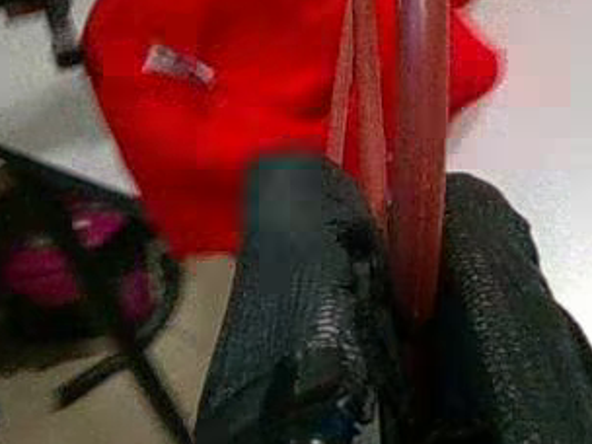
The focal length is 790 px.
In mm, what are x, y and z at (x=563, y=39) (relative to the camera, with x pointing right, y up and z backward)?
(120, 81, -339)

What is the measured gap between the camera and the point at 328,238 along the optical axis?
0.231ft

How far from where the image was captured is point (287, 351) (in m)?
0.061

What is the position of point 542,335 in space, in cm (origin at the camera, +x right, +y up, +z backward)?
(2.0, -0.9, -6.4)

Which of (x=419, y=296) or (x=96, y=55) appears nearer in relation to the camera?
(x=419, y=296)

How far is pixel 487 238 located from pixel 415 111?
17mm

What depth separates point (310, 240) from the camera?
0.230 feet

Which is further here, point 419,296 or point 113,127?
point 113,127

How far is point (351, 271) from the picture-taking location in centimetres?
6.7

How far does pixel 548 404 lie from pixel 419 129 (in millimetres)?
23

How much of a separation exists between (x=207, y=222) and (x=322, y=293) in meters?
0.244

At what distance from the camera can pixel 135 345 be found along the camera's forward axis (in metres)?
0.796

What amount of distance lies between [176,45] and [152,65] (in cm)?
1.5

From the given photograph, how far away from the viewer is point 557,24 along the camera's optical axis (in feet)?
1.145

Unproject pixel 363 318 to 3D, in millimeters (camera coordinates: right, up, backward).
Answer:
(5, -8, -64)

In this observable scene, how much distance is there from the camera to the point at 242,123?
0.308 m

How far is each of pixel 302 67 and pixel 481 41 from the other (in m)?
0.079

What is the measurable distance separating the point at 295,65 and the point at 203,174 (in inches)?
2.72

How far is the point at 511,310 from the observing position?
0.065 m

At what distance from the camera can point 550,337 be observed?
0.064 meters
